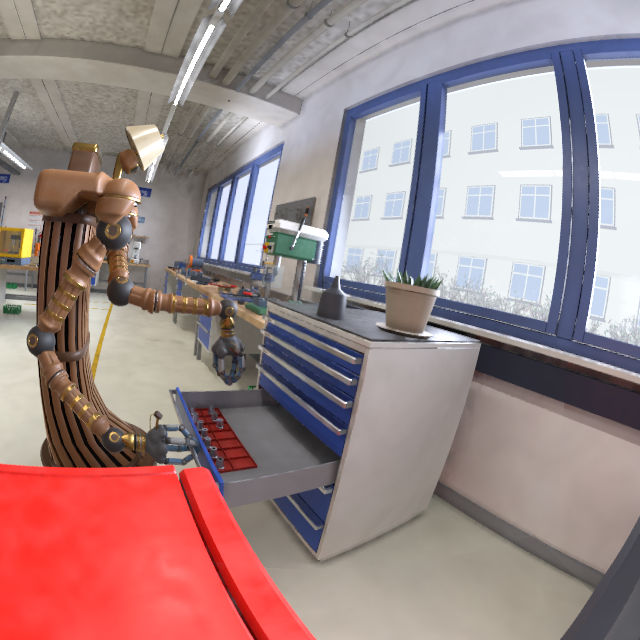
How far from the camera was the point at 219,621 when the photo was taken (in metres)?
0.122

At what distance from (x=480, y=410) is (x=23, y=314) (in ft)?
19.619

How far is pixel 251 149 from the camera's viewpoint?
4842 millimetres

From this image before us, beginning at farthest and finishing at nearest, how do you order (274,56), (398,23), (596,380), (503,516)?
1. (274,56)
2. (398,23)
3. (503,516)
4. (596,380)

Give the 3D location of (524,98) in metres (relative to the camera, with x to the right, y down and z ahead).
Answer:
(8.885, -9.623, 9.398)

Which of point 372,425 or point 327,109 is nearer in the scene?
point 372,425

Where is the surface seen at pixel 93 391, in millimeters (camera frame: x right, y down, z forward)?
(-986, 311, 1116)

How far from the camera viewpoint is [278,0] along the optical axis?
168.1 centimetres

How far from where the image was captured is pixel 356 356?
1003 millimetres

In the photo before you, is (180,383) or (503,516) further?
(180,383)

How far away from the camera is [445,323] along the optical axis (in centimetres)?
168.9

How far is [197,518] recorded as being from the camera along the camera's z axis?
0.700 feet

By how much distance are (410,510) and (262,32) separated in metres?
3.685

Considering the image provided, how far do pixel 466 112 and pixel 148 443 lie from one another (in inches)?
672.24

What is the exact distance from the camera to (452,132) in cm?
1276.5

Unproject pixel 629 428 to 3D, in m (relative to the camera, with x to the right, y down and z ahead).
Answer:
(1.370, 0.480, 0.868)

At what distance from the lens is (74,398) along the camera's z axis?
75.7 cm

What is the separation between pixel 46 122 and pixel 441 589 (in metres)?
8.064

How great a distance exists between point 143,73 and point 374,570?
4.686 metres

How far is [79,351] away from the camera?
0.930 metres

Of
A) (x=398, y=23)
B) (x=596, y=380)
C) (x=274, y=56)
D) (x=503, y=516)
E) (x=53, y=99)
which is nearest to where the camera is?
(x=596, y=380)

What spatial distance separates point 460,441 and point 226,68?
4309 millimetres

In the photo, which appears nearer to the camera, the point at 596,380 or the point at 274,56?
the point at 596,380
